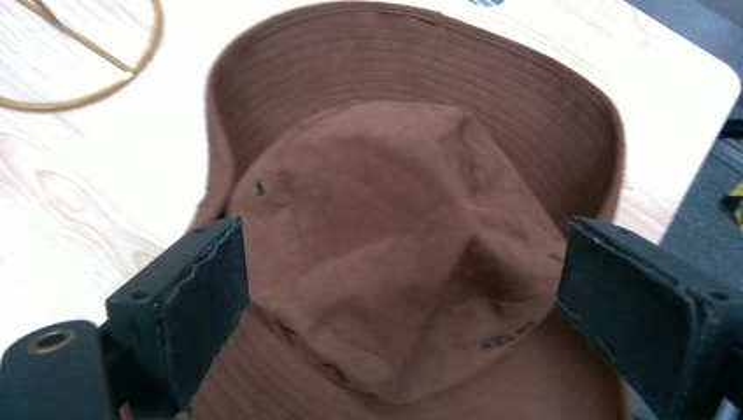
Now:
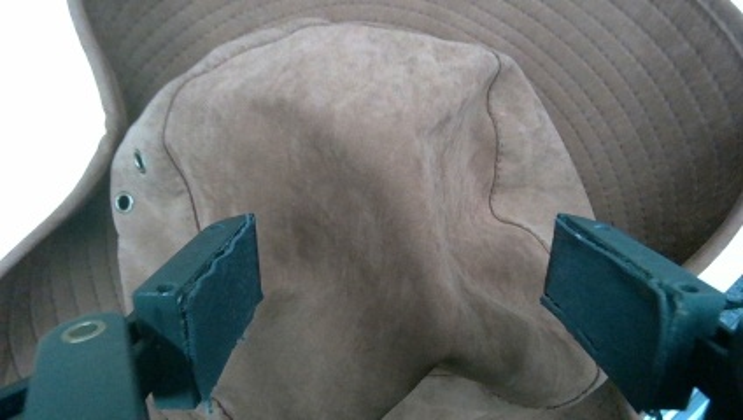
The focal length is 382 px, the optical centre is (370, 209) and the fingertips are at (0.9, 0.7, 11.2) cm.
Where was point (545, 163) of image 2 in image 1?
[503, 174]
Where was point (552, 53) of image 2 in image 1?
[493, 117]
